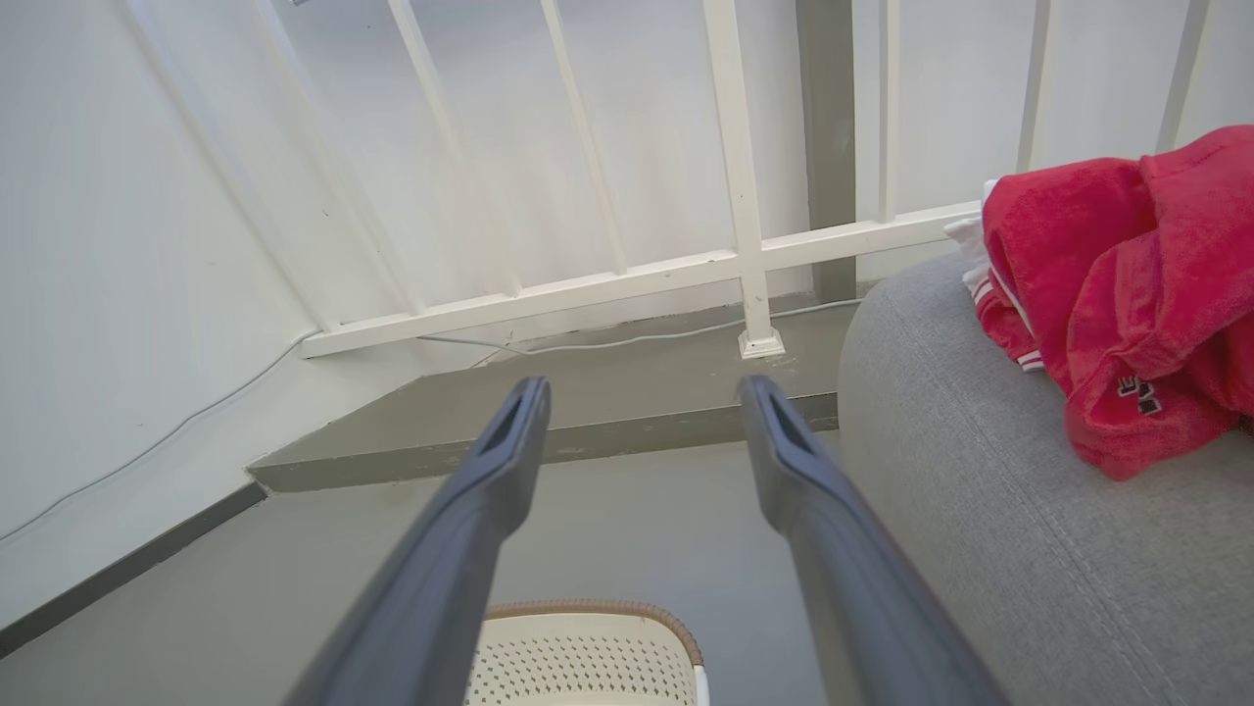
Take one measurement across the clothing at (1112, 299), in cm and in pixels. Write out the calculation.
Real size ≈ 15.4 cm
Opposite edges: (1112, 158), (1112, 478)
Size in pixels = 478 - 158 = 320 px
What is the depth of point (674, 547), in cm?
63.8
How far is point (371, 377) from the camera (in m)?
1.038
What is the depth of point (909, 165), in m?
0.887
